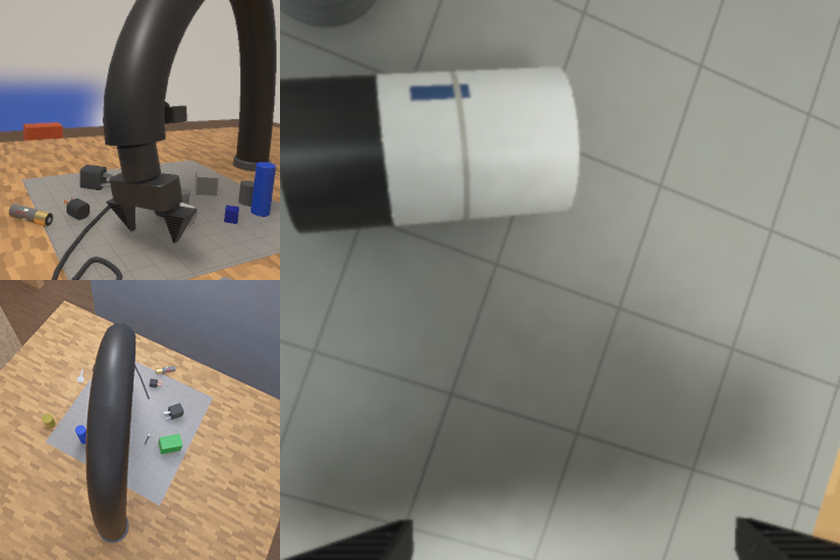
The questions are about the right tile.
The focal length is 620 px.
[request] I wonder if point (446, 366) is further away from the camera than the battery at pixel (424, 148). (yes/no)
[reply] yes
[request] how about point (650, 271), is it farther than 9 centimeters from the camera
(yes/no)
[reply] yes
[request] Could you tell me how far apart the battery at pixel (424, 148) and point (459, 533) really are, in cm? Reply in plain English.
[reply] The estimated distance from point (459, 533) to the battery at pixel (424, 148) is 9.8 centimeters.
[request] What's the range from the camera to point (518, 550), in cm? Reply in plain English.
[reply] The camera sees point (518, 550) at a depth of 16.2 centimeters.
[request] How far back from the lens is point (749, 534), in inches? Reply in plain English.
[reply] Looking through the camera, point (749, 534) is about 5.4 inches away.
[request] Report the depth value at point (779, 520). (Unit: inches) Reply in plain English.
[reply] Along the camera's viewing axis, point (779, 520) is 7.1 inches out.
